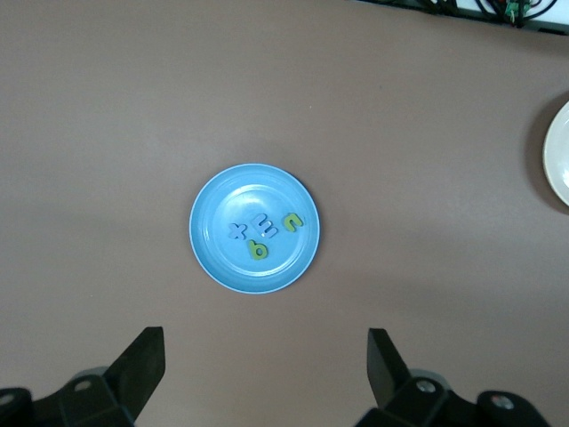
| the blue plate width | 19.8 cm. |
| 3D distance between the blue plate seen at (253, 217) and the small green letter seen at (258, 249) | 5.1 cm. |
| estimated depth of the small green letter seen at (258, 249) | 54.1 cm. |
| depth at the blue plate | 54.0 cm. |
